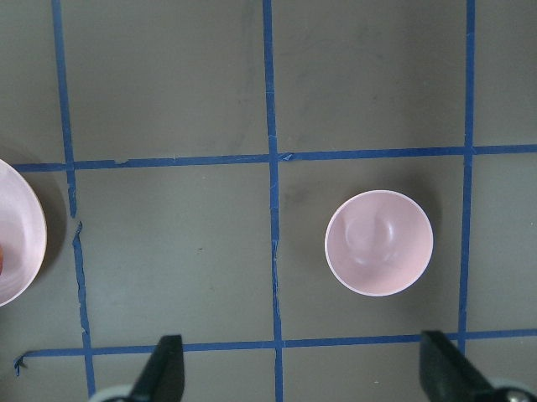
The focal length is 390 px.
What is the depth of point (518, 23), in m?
0.443
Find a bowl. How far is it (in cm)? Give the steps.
Location: (379, 234)
Edges: (378, 190), (378, 296)
Apparent span = 296 - 190 = 106 px
Physical span ~ 11.8 cm
Depth = focal length * physical span / apparent span = 390 * 11.8 / 106 = 43.4 cm
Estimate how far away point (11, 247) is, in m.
0.466
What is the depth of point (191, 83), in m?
0.448
